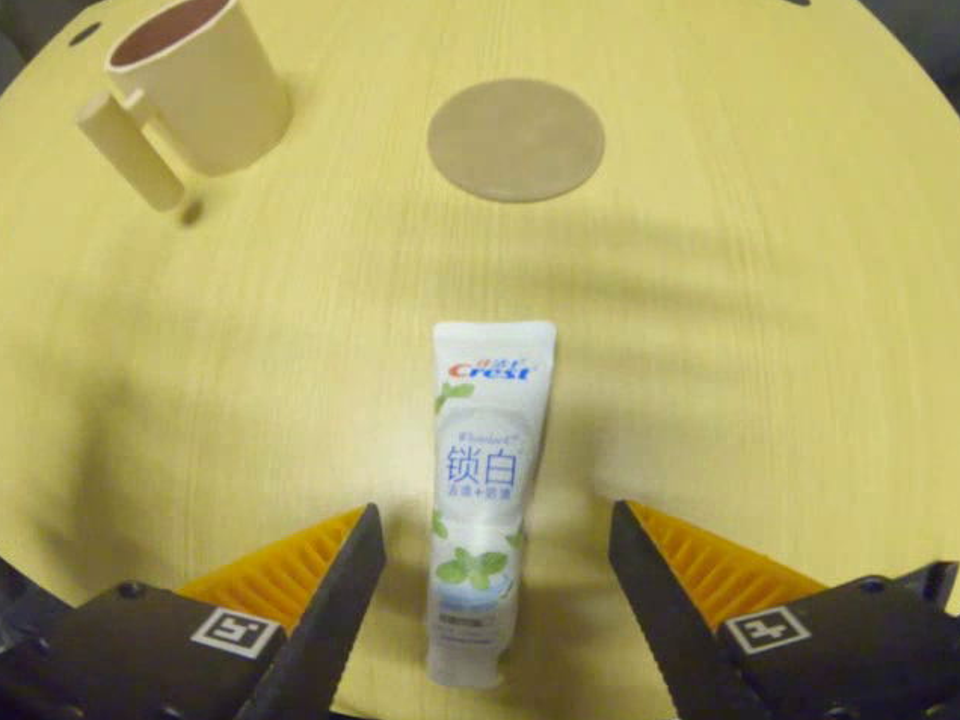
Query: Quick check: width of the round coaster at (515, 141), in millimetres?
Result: About 95 mm, judging by the image.
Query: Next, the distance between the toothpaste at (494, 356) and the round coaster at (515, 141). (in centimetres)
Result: It's about 13.2 cm.
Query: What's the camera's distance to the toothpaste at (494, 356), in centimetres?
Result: 19.0 cm from the camera.
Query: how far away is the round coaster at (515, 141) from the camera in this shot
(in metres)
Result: Looks like 0.244 m.
